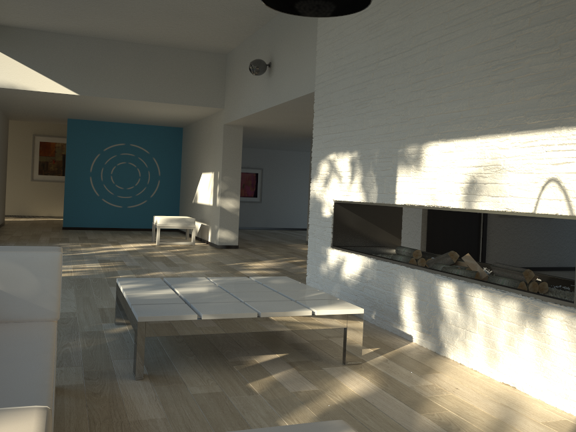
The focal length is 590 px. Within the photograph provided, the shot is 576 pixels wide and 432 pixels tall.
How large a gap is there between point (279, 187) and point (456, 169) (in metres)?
11.0

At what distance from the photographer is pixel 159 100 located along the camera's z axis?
886cm

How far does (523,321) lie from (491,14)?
5.40 feet

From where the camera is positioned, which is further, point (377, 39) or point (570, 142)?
point (377, 39)

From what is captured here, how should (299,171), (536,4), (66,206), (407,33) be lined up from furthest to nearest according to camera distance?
(299,171)
(66,206)
(407,33)
(536,4)

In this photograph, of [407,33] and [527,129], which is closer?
[527,129]

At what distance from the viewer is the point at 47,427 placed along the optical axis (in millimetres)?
696

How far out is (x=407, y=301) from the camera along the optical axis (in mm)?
3913

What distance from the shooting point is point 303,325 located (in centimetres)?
317

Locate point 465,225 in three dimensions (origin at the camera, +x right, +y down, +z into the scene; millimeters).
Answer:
(2318, 125, 7713)

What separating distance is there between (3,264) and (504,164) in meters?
2.41

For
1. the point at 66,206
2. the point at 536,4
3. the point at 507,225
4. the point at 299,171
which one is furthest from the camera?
the point at 299,171

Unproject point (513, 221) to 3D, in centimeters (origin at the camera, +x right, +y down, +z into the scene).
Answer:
(303, 7, 795)

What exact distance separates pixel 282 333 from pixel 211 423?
61.7 inches

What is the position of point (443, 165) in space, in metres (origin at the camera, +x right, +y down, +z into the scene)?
(0.94, -0.31, 3.57)

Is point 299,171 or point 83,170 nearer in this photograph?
point 83,170

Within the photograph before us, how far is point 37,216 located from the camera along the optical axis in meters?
15.1

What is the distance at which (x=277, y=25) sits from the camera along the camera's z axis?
22.9 feet

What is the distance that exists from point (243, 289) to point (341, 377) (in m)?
0.99

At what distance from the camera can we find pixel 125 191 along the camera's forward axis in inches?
476

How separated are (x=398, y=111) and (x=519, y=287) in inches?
57.7

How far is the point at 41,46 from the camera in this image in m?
8.24

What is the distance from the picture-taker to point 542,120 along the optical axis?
2835 millimetres
